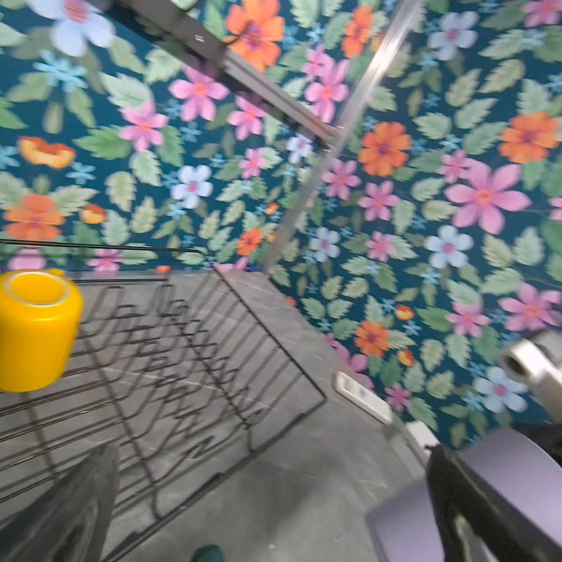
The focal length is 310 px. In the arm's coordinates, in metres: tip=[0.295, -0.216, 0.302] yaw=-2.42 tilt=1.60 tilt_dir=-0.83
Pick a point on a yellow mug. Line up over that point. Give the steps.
Yellow mug: at (34, 303)
Spot straight below the gripper: below the picture
Offset right in the picture ≈ -0.171 m
Offset up in the picture ≈ 0.200 m
Picture right, in the arm's axes = (cos(yaw), sin(yaw)) = (cos(-2.42), sin(-2.42)) = (-0.751, -0.661)
Picture up, in the arm's axes = (-sin(yaw), cos(yaw)) = (0.661, -0.751)
Move = offset right · picture right + offset up · picture up = -0.171 · (-0.751, -0.661) + 0.200 · (0.661, -0.751) = (0.261, -0.037) m
Target = tip + move = (0.295, -0.216) + (0.261, -0.037) = (0.556, -0.253) m
Distance to move = √(0.261² + (-0.037)²) = 0.264 m
Lined up before the move (within 0.02 m)? 0.264 ≥ 0.02, so no
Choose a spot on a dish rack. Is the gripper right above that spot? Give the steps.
Dish rack: at (181, 383)
Spot straight below the gripper: below the picture
Offset right in the picture ≈ -0.007 m
Offset up in the picture ≈ 0.307 m
Picture right, in the arm's axes = (cos(yaw), sin(yaw)) = (cos(-2.42), sin(-2.42)) = (-0.751, -0.661)
Picture up, in the arm's axes = (-sin(yaw), cos(yaw)) = (0.661, -0.751)
Move = offset right · picture right + offset up · picture up = -0.007 · (-0.751, -0.661) + 0.307 · (0.661, -0.751) = (0.208, -0.226) m
Target = tip + move = (0.295, -0.216) + (0.208, -0.226) = (0.503, -0.442) m
Distance to move = √(0.208² + (-0.226)²) = 0.307 m
Lined up (within 0.02 m)? 0.307 ≥ 0.02, so no
